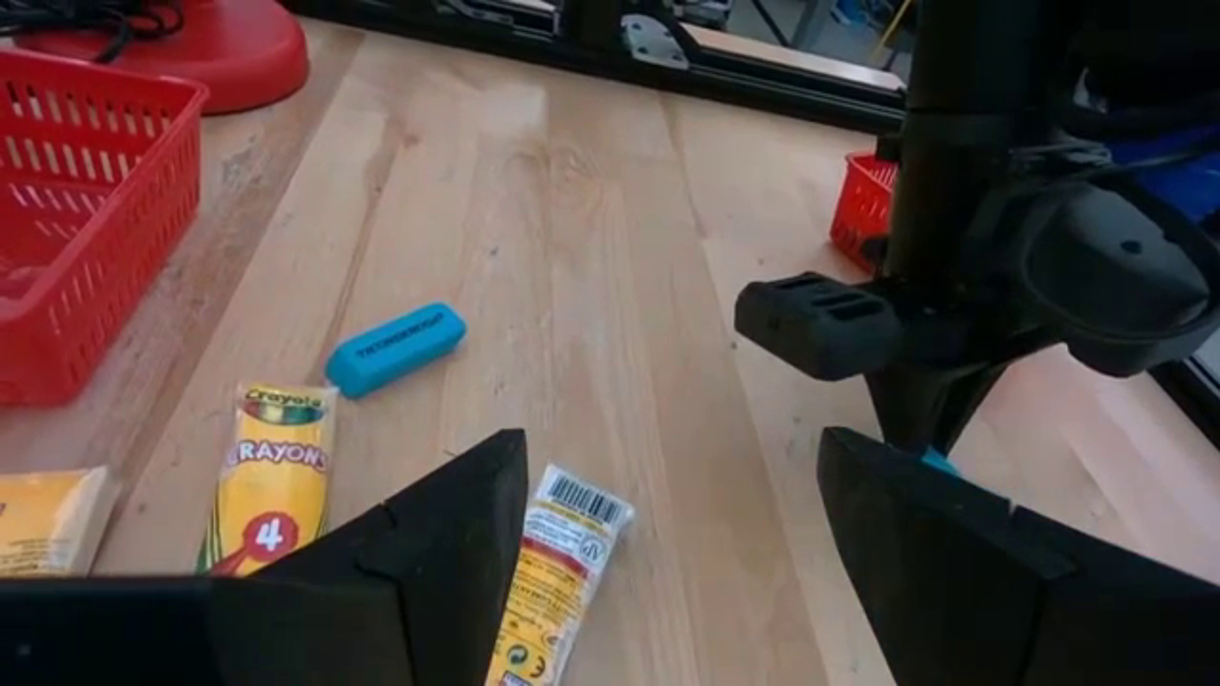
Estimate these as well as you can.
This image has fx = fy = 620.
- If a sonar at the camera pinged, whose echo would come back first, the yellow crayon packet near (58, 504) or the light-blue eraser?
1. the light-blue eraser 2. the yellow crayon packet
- 2.
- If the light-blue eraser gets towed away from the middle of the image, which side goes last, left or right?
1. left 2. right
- 2.
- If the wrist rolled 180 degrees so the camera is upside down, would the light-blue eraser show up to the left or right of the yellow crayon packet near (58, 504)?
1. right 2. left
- 2.
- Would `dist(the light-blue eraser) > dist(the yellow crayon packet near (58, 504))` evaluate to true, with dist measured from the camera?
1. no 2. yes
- 2.
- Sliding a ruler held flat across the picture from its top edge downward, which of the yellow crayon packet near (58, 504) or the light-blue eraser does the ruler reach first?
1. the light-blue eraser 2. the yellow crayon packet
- 1.
